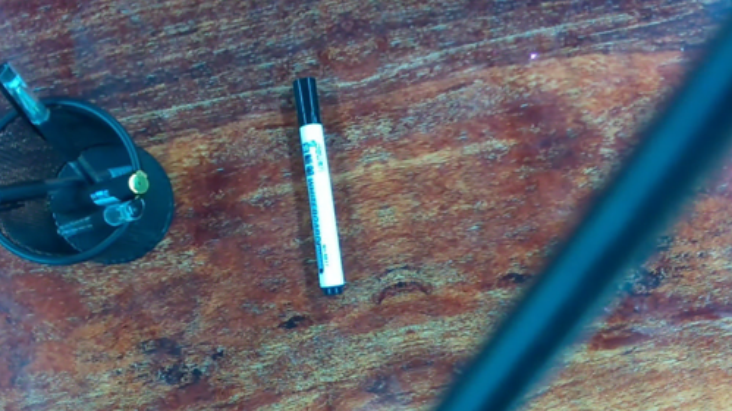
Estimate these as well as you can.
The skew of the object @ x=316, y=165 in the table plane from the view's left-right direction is 82 degrees.
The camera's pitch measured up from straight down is 7 degrees.
